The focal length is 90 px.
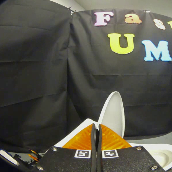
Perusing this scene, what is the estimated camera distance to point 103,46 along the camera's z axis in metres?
1.021

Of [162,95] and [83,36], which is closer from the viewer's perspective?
[162,95]

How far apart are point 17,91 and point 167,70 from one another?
148.4 centimetres

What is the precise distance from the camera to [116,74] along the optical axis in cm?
98.9

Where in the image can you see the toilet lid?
[114, 114]

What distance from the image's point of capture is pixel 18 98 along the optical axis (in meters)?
0.577

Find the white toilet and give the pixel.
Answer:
[166,153]

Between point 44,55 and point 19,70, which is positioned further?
point 44,55

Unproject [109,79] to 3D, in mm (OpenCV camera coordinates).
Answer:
(252, -82, 1006)

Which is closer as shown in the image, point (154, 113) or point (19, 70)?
point (19, 70)

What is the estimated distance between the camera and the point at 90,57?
1029mm

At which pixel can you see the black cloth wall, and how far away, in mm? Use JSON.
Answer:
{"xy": [27, 72], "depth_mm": 649}

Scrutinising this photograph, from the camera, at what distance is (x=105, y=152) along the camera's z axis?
0.063 meters

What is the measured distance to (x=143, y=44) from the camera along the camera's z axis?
89.4 cm

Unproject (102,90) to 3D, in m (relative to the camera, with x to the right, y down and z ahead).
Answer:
(0.181, 0.060, 1.028)

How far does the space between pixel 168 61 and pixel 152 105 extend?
641 mm

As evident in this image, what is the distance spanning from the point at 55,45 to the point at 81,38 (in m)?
0.354

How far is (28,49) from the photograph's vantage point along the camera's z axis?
0.639m

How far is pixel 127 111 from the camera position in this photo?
0.959 metres

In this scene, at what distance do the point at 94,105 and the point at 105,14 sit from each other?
1.496 metres
